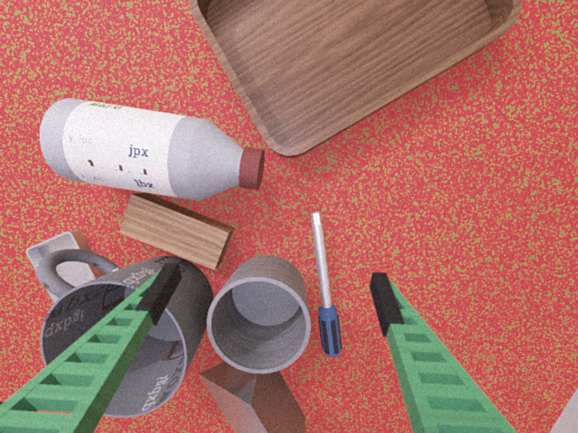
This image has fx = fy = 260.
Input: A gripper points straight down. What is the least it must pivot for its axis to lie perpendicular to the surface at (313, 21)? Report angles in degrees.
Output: 0°
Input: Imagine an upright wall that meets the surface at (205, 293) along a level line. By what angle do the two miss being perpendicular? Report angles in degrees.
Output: 84°
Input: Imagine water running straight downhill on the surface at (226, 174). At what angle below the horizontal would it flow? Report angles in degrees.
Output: 39°
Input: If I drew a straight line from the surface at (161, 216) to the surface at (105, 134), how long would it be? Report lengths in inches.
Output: 3 inches
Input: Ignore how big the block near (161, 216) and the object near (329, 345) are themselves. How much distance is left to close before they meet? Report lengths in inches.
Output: 3 inches
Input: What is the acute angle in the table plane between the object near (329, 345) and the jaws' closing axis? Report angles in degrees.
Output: 81°
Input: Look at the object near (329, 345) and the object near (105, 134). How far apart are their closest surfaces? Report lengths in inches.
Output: 2 inches
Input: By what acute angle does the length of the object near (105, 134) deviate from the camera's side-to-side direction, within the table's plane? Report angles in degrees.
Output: 9°
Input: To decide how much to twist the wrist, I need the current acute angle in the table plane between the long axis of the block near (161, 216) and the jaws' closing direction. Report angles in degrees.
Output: 20°
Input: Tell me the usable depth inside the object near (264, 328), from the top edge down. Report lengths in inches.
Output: 2 inches
